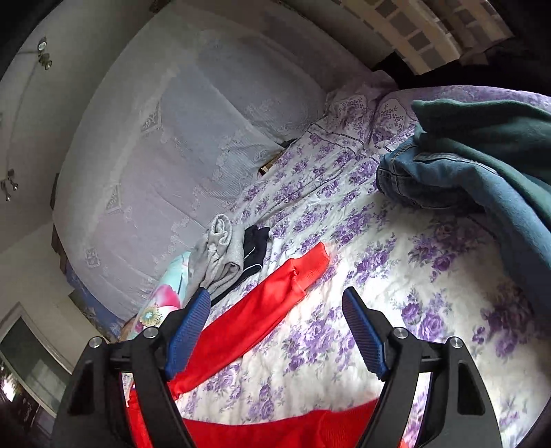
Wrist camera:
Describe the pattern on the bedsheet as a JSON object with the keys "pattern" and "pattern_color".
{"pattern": "floral", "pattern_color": "purple"}

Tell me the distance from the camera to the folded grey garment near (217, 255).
about 464 millimeters

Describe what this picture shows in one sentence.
A tilted view shows a bed with a purple-and-white flowered sheet and several clothes lying on it, including red, grey, black, green and denim items, with two black gripper fingers with blue pads in the foreground.

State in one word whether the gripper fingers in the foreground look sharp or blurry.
Sharp

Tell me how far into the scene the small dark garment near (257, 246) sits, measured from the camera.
about 524 millimeters

